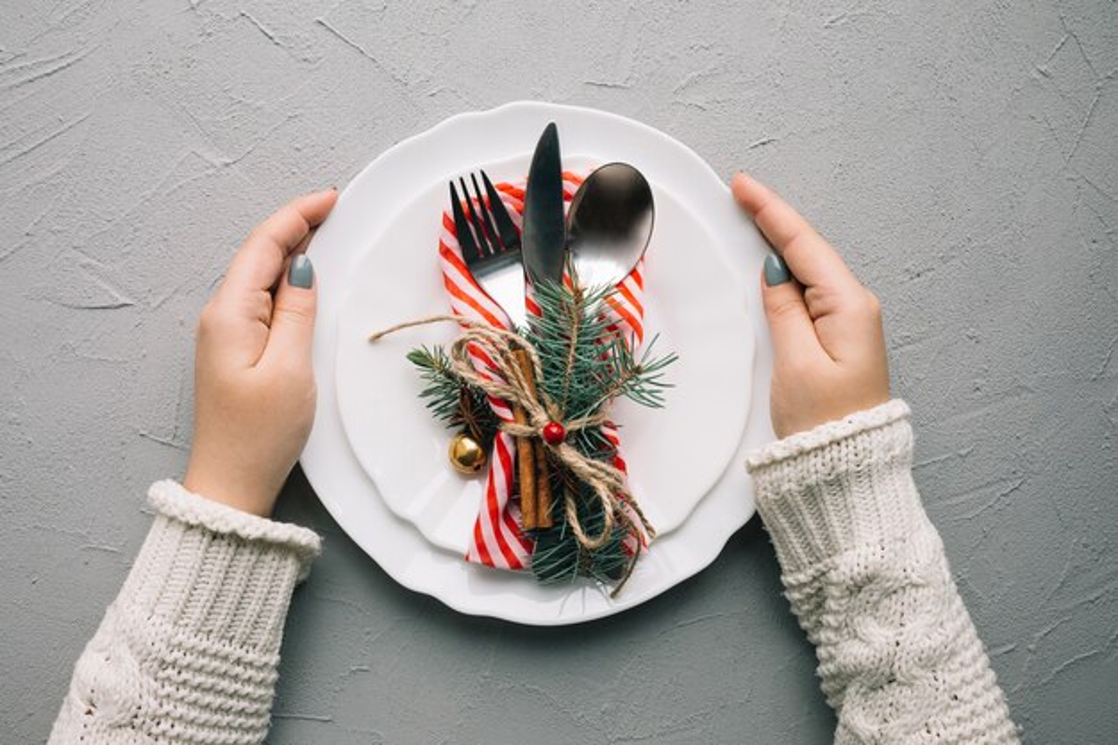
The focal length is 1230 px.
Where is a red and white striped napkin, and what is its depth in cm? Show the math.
Location: (500, 476)
Opposite edges: (508, 569), (522, 183)
Apparent size = √((522 − 508)² + (569 − 183)²) = 386 px
Real size ≈ 19.7 cm
Distance = focal length × real size ÷ apparent size = 1230 × 19.7 ÷ 386 = 62.8 cm
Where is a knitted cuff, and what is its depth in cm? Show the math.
Location: (216, 570)
Opposite edges: (140, 551), (293, 588)
Apparent size = √((293 − 140)² + (588 − 551)²) = 157 px
Real size ≈ 7.8 cm
Distance = focal length × real size ÷ apparent size = 1230 × 7.8 ÷ 157 = 61.1 cm
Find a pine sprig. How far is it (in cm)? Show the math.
Location: (575, 397)
Opposite edges: (550, 283), (583, 576)
Apparent size = √((583 − 550)² + (576 − 283)²) = 295 px
Real size ≈ 14.7 cm
Distance = focal length × real size ÷ apparent size = 1230 × 14.7 ÷ 295 = 61.3 cm
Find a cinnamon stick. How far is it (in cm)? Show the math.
Location: (533, 463)
Opposite edges: (522, 351), (536, 529)
Apparent size = √((536 − 522)² + (529 − 351)²) = 179 px
Real size ≈ 9.1 cm
Distance = focal length × real size ÷ apparent size = 1230 × 9.1 ÷ 179 = 62.5 cm
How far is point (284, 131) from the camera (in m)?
0.673
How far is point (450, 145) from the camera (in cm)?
64.3
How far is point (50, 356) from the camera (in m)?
0.673
